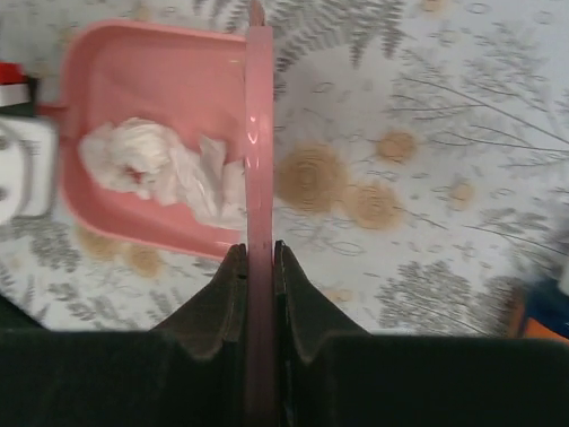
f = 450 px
the surface at [531, 0] depth: 0.222 metres.
the surface at [127, 238] depth: 0.302 metres.
the surface at [496, 132] depth: 0.243 metres.
the surface at [320, 49] depth: 0.256 metres.
the surface at [3, 0] depth: 0.302 metres.
the surface at [145, 311] depth: 0.340 metres.
camera range to the surface at [486, 116]: 0.242 metres.
measured distance the surface at [496, 132] to the surface at [486, 116]: 0.010 metres.
